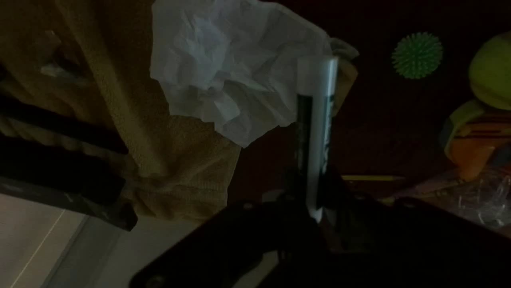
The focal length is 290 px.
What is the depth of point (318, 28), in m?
0.26
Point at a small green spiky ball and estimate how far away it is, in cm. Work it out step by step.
Position in the image: (417, 53)
Edge pixels: (407, 36), (428, 74)
Apparent size = sqrt((428 - 407)^2 + (74 - 36)^2) = 43 px
Physical size: about 3.9 cm
Distance from the camera = focal length * physical size / apparent size = 290 * 3.9 / 43 = 26.3 cm
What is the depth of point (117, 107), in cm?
36.0
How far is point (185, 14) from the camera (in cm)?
23.8
